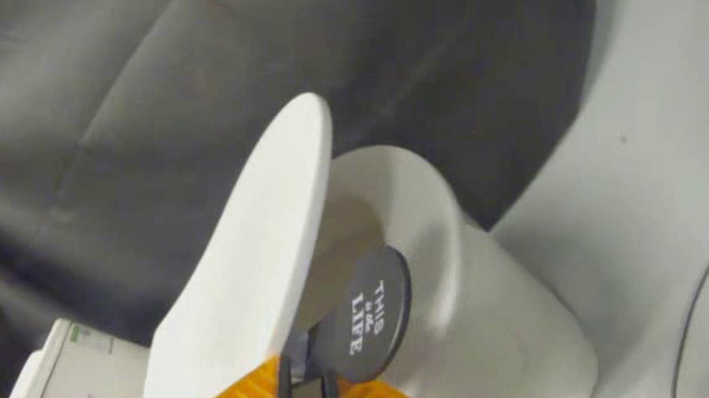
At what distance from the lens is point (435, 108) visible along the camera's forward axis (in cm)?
48.3

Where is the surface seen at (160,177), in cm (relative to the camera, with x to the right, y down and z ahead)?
(-26.4, -3.2, 50.8)

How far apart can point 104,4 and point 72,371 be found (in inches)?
19.45

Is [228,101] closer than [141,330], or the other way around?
[228,101]

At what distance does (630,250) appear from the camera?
32.2cm

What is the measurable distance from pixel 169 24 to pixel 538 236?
52.1 cm

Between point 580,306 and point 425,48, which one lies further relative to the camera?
point 425,48

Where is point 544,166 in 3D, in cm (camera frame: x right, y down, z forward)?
(24.8, -4.5, 48.2)

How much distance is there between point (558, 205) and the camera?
1.418 feet

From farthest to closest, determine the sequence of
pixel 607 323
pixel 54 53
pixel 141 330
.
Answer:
pixel 141 330, pixel 54 53, pixel 607 323

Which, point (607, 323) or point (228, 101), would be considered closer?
point (607, 323)

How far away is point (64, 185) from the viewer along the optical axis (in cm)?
49.0

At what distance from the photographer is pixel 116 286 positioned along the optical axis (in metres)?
0.572

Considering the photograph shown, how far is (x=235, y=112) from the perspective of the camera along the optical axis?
1.561 feet

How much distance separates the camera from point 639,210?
1.098ft

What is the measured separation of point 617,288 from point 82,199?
689mm

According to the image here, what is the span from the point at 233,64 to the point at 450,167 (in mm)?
305

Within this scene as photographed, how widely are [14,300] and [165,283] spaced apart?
28.4cm

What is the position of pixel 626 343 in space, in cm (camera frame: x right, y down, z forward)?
(24.5, 14.8, 27.2)

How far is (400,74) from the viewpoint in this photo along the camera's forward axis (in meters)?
0.470

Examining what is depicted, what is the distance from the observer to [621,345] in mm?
275

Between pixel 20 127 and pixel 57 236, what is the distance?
0.211 metres

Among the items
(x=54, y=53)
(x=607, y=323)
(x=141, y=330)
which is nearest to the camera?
(x=607, y=323)
